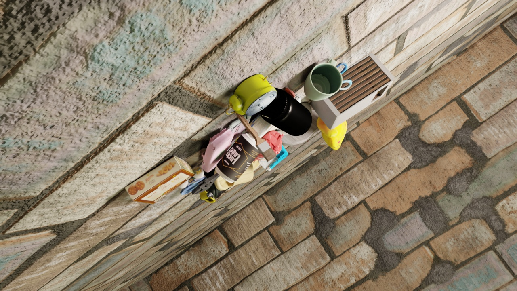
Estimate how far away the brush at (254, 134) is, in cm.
87.9
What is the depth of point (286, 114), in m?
0.886
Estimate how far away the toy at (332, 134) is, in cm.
132.5
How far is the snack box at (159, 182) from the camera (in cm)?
95.0
